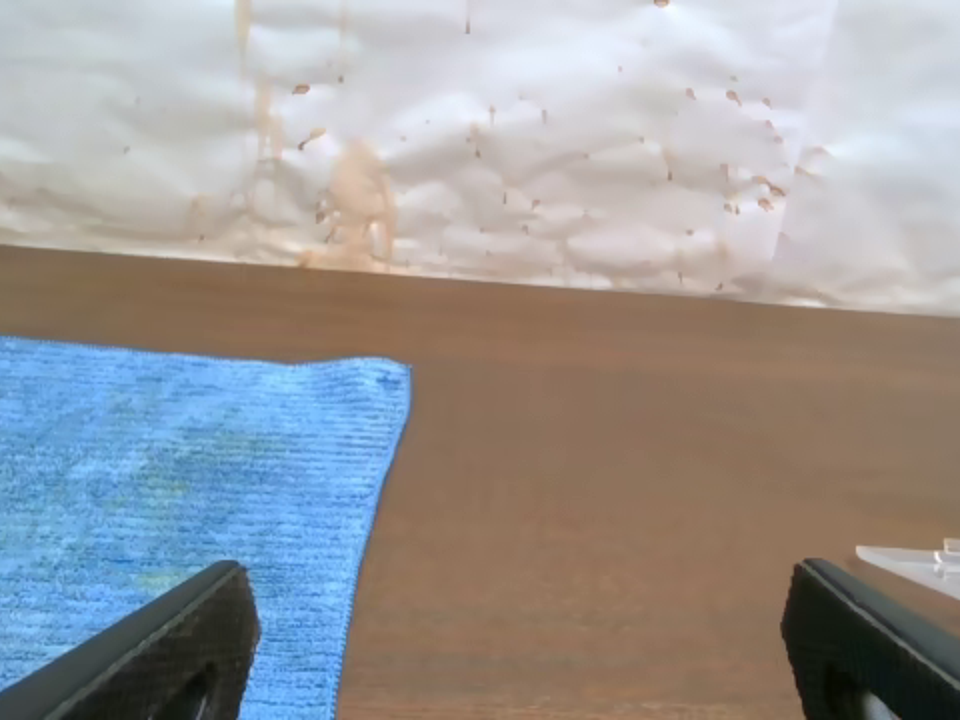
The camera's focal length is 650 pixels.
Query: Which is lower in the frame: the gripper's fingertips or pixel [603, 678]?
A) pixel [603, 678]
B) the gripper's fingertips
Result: A
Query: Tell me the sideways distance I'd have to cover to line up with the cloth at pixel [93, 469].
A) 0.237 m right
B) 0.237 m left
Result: B
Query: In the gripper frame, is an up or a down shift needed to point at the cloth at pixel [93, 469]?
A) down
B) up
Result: A
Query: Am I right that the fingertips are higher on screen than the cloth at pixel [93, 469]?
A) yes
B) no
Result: B
